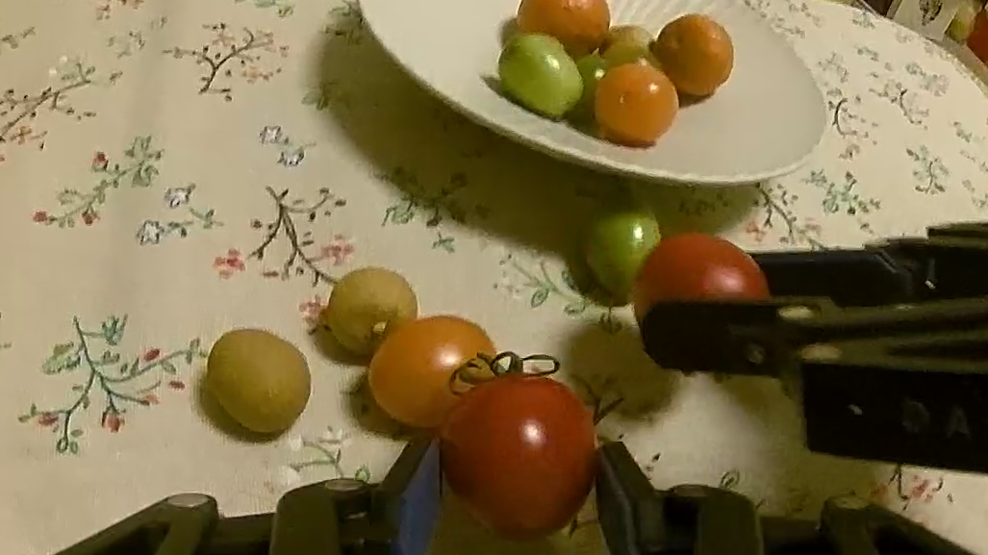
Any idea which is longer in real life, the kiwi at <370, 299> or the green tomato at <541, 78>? the green tomato
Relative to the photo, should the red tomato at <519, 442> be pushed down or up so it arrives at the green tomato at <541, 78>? up
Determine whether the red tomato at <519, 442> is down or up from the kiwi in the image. down
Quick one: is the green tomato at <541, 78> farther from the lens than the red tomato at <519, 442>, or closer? farther
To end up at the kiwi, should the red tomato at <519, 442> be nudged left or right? left
